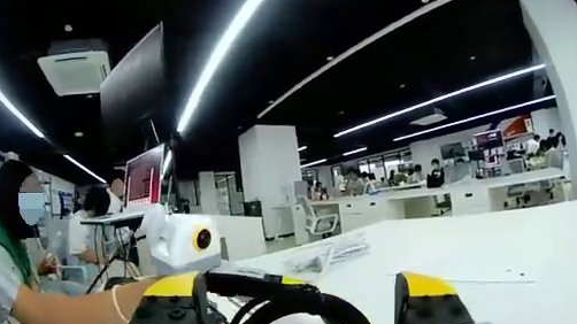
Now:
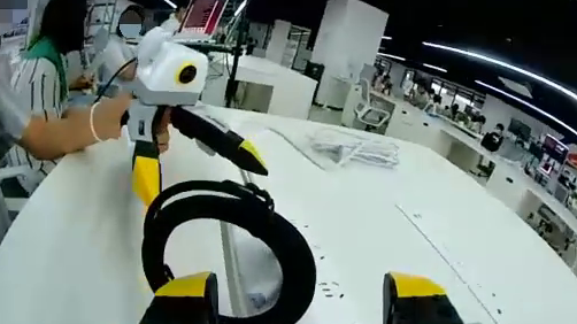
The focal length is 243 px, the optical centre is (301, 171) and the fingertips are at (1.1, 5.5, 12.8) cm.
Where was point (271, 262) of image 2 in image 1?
out of view
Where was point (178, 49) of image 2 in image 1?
[183, 219]
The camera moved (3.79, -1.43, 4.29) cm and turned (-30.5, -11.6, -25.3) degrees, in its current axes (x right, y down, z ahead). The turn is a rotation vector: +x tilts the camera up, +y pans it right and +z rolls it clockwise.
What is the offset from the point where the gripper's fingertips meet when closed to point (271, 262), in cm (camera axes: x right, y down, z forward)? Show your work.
Same point in image 1: out of view, so can't triangulate
Depth ≈ 13.6 cm
Right of the camera ≈ -1.7 cm
Down from the camera ≈ 5.4 cm
Offset = (right, down, depth) − fingertips = (-1.7, 5.4, 13.6) − (1.1, 5.5, 12.8) = (-2.8, -0.1, 0.8) cm
Is that point where the fingertips would close? maybe
